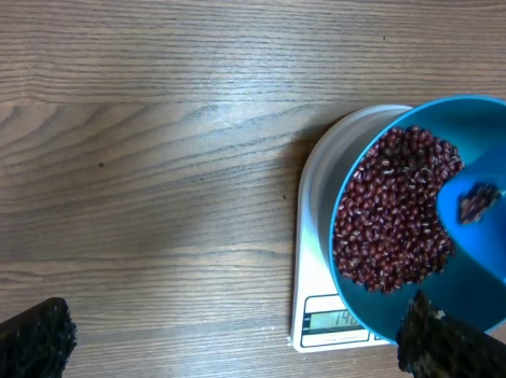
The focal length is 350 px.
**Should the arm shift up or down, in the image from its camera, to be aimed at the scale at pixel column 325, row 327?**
down

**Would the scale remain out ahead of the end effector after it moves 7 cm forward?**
yes

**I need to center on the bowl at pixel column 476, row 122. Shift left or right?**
right

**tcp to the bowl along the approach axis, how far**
about 16.8 cm

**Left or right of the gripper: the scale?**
right

